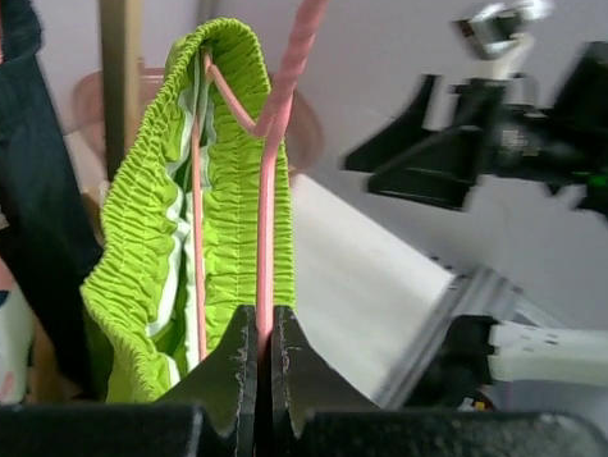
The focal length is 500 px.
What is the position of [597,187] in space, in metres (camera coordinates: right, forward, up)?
(0.252, 0.448, 0.035)

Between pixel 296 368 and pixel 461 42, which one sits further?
pixel 461 42

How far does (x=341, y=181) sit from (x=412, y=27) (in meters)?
0.31

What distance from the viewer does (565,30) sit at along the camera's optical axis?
713 mm

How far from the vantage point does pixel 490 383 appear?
648 mm

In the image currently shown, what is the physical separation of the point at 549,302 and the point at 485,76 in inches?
24.65

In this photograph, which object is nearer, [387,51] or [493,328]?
[493,328]

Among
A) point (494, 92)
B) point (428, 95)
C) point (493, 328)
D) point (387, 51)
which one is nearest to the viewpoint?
point (494, 92)

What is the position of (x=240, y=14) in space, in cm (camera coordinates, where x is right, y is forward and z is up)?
(-12.9, 100.3, 42.4)

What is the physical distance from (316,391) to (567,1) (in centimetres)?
77.9

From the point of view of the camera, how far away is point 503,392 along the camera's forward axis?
0.77m

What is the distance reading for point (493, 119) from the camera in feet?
1.28

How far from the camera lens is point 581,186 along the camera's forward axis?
0.46m

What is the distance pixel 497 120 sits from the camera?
1.296ft

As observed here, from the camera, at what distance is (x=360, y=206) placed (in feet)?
3.31

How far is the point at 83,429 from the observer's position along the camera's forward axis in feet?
0.10

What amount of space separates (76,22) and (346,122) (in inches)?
19.88

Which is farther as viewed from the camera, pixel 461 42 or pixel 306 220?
pixel 306 220

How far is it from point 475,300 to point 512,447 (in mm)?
914

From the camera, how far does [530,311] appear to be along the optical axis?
36.02 inches

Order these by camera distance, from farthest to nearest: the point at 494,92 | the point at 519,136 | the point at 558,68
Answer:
the point at 558,68, the point at 519,136, the point at 494,92

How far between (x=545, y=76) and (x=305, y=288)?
0.47 meters

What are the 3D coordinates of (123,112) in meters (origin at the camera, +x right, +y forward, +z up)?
(-0.200, 0.546, 0.129)
